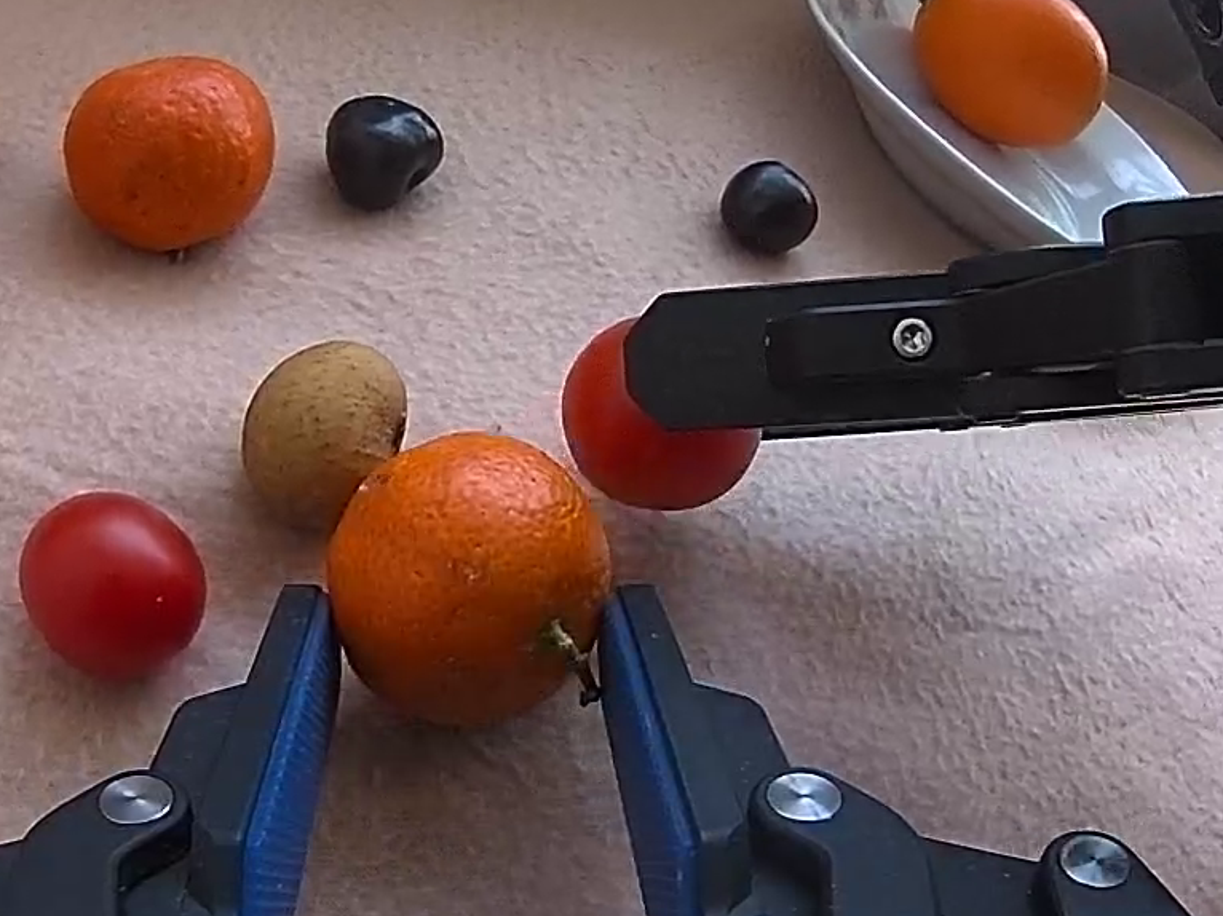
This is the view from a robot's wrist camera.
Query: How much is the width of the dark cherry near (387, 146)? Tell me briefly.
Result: Approximately 2.4 cm.
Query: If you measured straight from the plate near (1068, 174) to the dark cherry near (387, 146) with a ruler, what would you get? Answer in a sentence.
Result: I get 28.1 cm.
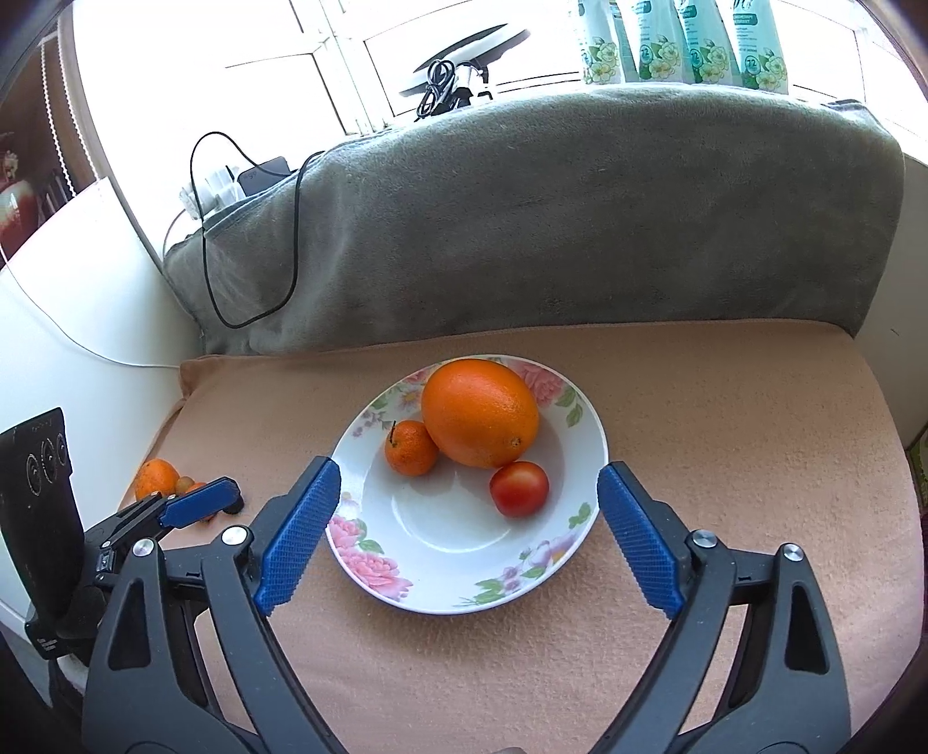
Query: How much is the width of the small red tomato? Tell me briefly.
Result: Approximately 3.2 cm.
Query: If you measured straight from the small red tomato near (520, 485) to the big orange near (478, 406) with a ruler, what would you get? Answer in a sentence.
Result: I get 4.9 cm.
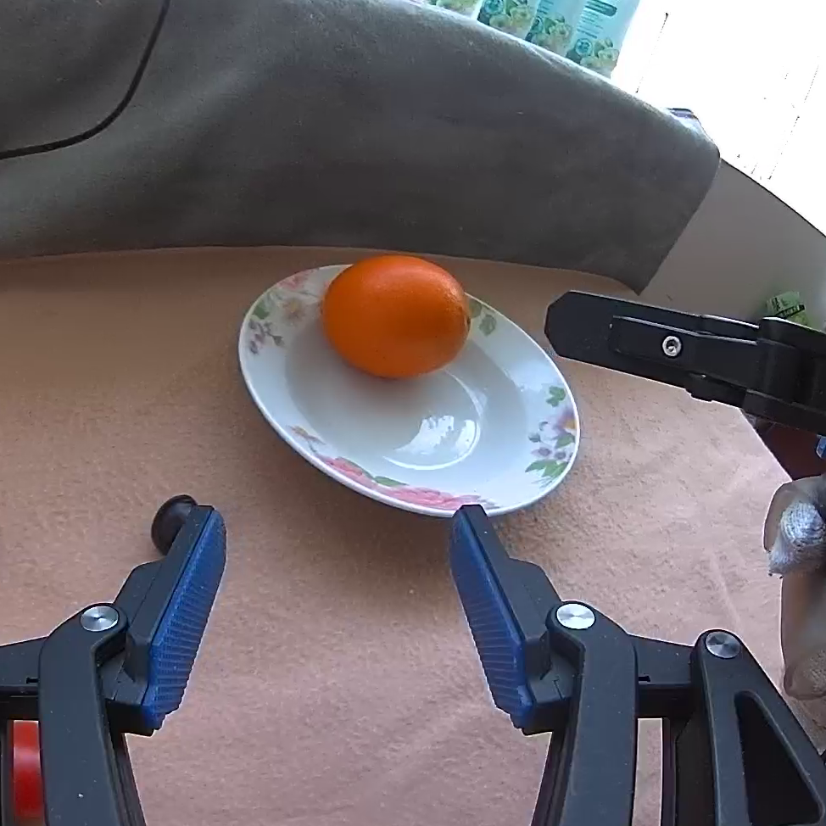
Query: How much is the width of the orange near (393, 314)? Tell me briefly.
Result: Approximately 7.6 cm.
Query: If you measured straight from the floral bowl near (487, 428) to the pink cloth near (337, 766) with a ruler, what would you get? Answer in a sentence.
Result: I get 18.6 cm.
